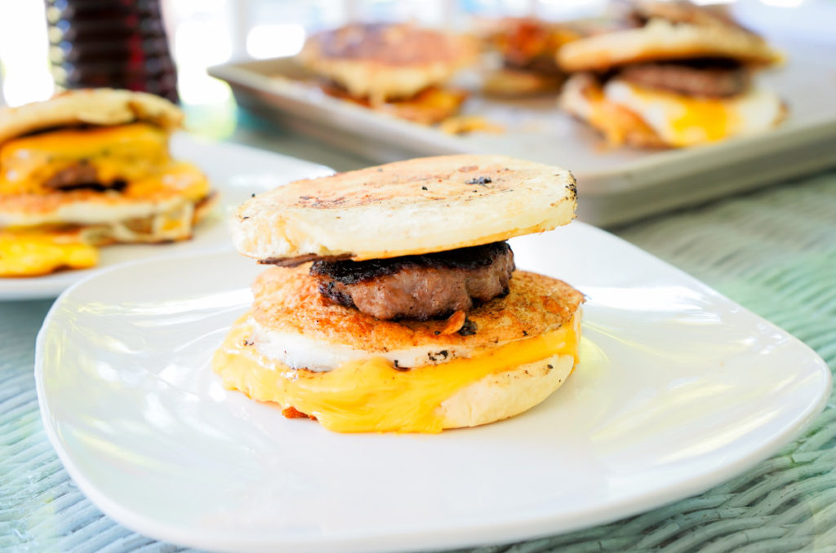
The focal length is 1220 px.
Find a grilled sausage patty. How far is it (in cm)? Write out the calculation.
Location: (419, 282)
Endpoints: (320, 290), (513, 271)
Apparent size = sqrt((513 - 320)**2 + (290 - 271)**2) = 194 px
True size ~ 5.2 cm
Distance = focal length * true size / apparent size = 1220 * 5.2 / 194 = 32.7 cm
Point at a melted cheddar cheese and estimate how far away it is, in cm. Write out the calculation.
Location: (373, 382)
Endpoints: (228, 387), (576, 357)
Apparent size = sqrt((576 - 228)**2 + (387 - 357)**2) = 349 px
True size ~ 9.2 cm
Distance = focal length * true size / apparent size = 1220 * 9.2 / 349 = 32.2 cm
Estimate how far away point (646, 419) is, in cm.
31.4
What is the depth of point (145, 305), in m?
0.383
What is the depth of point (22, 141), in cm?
47.2
